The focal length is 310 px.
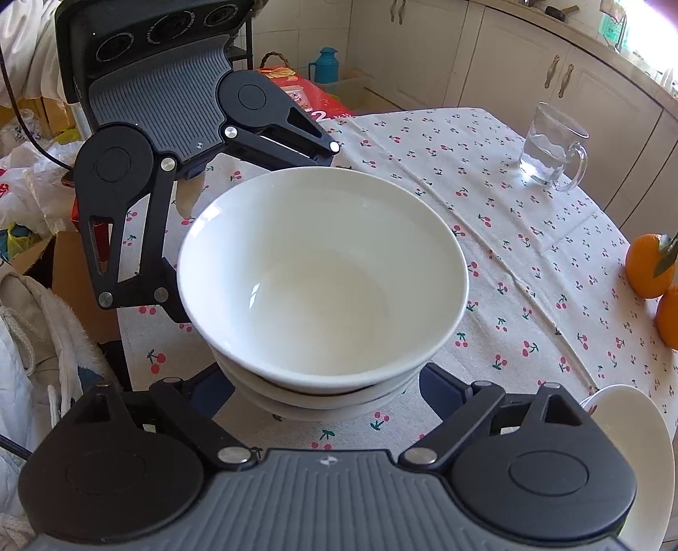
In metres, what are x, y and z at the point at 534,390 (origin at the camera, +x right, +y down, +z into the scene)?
(0.151, 0.073, 0.187)

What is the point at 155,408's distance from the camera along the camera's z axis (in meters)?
0.078

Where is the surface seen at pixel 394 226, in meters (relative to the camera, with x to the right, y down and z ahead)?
(0.030, -0.029, 0.139)

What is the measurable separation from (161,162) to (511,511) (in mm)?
176

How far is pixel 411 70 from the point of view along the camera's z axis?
3.977ft

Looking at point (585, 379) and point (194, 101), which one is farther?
point (585, 379)

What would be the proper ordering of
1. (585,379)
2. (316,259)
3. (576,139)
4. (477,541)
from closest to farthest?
1. (477,541)
2. (316,259)
3. (585,379)
4. (576,139)

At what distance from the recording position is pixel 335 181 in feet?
0.460

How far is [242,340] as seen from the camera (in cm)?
11.9

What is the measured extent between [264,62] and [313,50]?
328 mm

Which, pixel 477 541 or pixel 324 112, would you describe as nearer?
pixel 477 541

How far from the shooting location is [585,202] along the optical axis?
13.05 inches

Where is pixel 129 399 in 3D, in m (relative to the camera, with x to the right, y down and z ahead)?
(-0.063, 0.034, 0.081)

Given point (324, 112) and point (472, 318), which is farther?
point (324, 112)

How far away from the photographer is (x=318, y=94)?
46.6cm

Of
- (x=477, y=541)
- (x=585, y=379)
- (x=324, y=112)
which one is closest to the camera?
(x=477, y=541)

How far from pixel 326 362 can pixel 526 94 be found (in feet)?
4.076

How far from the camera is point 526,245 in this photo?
10.54 inches

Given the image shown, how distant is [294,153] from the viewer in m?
0.171

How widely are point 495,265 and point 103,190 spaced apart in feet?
0.930

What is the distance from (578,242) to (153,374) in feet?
1.428

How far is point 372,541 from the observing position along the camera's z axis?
0.115ft

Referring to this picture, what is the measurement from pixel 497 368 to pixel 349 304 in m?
0.130
